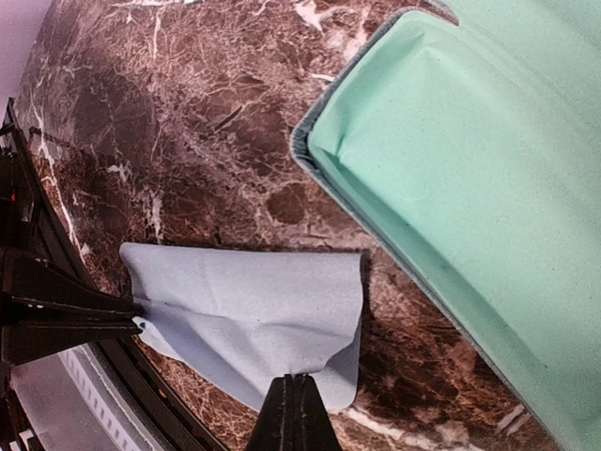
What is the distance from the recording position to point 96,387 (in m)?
0.20

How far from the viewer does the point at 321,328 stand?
11.5cm

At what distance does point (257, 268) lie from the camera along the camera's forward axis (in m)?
0.13

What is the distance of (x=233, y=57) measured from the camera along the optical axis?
135mm

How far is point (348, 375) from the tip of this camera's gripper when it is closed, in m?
0.03

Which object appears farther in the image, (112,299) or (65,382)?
(65,382)

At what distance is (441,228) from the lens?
95mm

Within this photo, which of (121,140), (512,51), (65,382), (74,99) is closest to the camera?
(512,51)

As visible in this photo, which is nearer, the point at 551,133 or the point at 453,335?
the point at 551,133

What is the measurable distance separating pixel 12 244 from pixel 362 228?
18.0 centimetres

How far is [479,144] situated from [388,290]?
0.06m

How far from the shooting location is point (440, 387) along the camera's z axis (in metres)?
0.10

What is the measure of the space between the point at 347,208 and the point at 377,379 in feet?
0.21

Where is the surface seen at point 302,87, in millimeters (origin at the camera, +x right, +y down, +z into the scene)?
(4, -54, 119)

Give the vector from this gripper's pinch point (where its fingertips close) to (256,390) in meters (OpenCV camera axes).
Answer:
(-0.016, 0.021, 0.036)

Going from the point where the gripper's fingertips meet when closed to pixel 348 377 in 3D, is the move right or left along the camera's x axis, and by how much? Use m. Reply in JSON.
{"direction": "right", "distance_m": 0.021}

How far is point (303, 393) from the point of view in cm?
8.0

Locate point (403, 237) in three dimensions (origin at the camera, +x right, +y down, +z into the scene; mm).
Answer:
(34, 3, 95)

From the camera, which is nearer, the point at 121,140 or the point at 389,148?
the point at 389,148

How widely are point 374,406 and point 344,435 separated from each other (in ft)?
0.07

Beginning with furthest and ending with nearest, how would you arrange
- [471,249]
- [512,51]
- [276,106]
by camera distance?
[276,106], [471,249], [512,51]

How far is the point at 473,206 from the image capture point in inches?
3.54

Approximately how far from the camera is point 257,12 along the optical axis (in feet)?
0.42

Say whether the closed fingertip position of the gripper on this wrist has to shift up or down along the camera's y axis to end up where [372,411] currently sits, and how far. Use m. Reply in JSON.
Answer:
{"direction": "down", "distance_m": 0.020}

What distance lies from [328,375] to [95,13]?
330 mm

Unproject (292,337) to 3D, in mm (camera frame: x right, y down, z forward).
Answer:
(0, 43, 119)

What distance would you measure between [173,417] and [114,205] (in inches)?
5.38
